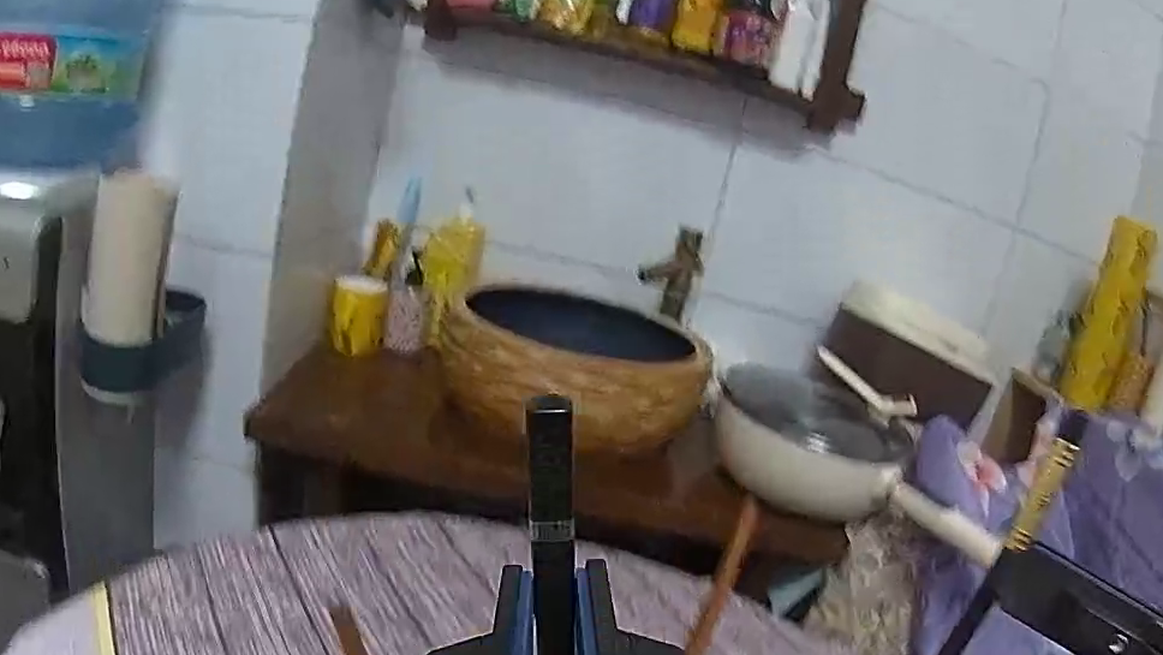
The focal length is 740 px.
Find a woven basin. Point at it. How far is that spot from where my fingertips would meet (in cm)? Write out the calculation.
Where the fingertips would meet: pixel (551, 588), depth ≈ 13.1 cm
Woven basin: pixel (633, 371), depth ≈ 87.8 cm
Forward = object depth − fingertip depth = 87.8 − 13.1 = 74.7 cm
Right of the fingertips ≈ 9.7 cm
Down from the fingertips ≈ -6.3 cm
Total distance = √(forward² + right² + down²) = √(74.7² + 9.7² + (-6.3)²) = 75.6 cm
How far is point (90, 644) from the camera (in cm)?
43.4
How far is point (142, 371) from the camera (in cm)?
70.8
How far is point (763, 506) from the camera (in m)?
0.93
